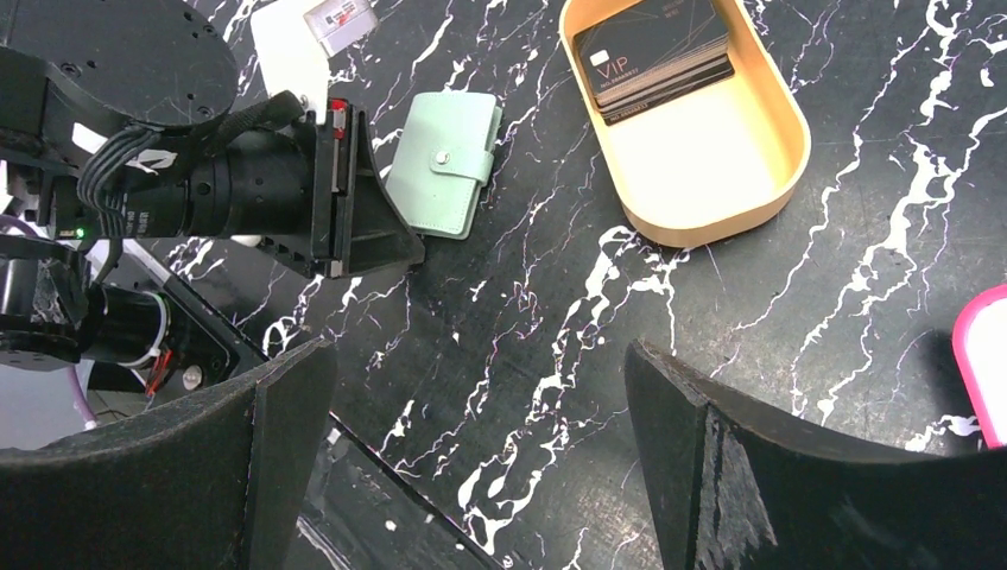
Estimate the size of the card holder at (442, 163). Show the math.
Physical span ≈ 10.6 cm
Edges: (421, 231), (465, 93)
Span in pixels = √((465 - 421)² + (231 - 93)²) = 145 px
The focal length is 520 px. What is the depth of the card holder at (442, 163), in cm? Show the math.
Distance = focal length · physical span / span in pixels = 520 · 10.6 / 145 = 38.0 cm
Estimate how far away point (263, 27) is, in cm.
26.6
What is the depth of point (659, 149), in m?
0.329
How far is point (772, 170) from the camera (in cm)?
30.1
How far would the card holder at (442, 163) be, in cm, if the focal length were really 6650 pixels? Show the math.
Distance = focal length · physical span / span in pixels = 6650 · 10.6 / 145 = 486.1 cm
